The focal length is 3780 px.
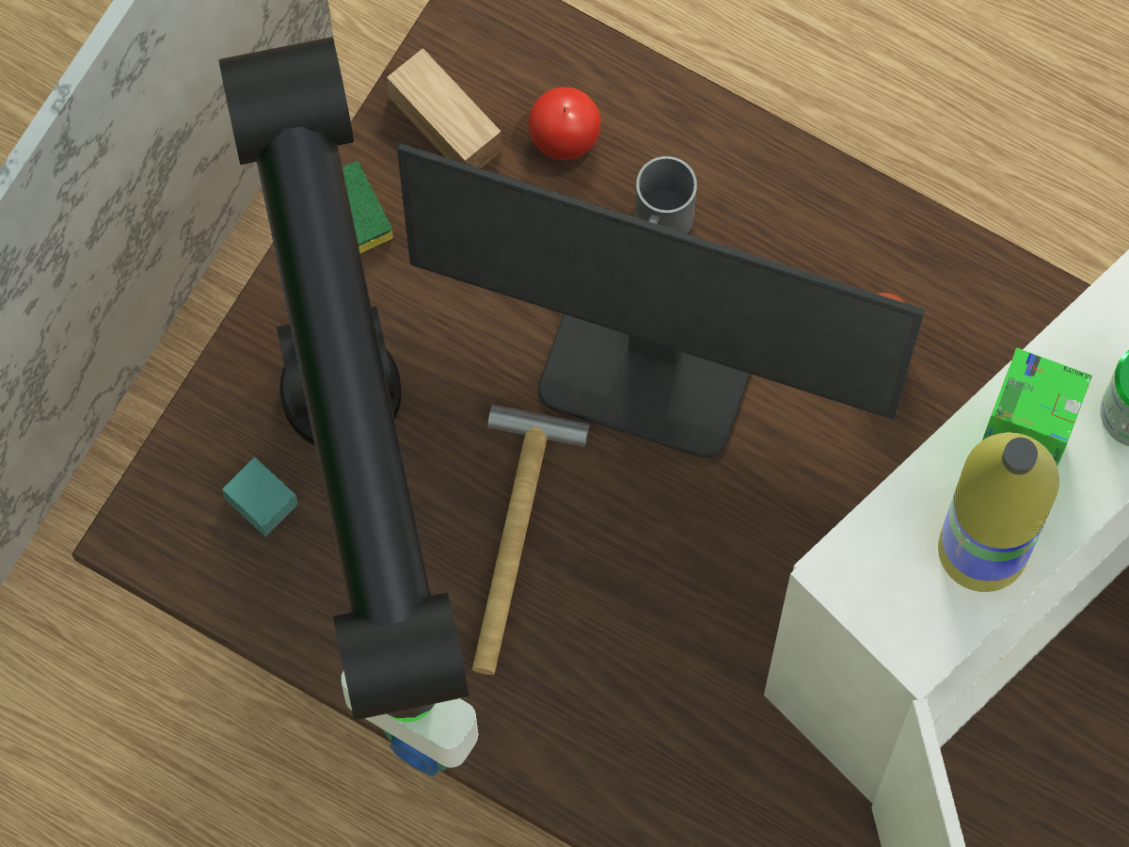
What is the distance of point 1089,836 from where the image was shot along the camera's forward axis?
13.339 ft

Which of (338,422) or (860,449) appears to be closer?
(338,422)

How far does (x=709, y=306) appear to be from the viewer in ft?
13.00

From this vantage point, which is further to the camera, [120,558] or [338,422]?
[120,558]

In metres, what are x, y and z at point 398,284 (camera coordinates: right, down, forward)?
(-0.187, -0.156, 4.254)

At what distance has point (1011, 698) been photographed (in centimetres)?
411.1

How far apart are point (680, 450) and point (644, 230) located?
1.447ft

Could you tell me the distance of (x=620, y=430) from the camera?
13.771ft

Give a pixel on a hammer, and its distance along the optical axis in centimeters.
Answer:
(517, 516), 414.6 centimeters

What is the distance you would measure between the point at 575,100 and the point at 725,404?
0.38 metres

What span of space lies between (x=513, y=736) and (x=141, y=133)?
0.85 m

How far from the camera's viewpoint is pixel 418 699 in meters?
3.54

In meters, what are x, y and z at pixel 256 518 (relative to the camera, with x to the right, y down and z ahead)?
(-0.337, 0.103, 4.130)

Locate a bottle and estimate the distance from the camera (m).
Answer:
[997,511], 3.395 m

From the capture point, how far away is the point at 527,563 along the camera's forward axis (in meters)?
4.16

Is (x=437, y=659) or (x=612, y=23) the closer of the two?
(x=437, y=659)

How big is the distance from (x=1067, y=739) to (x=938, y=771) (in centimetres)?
55.9

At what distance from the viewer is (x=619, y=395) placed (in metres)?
4.21

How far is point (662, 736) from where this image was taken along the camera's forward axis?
409.8 centimetres
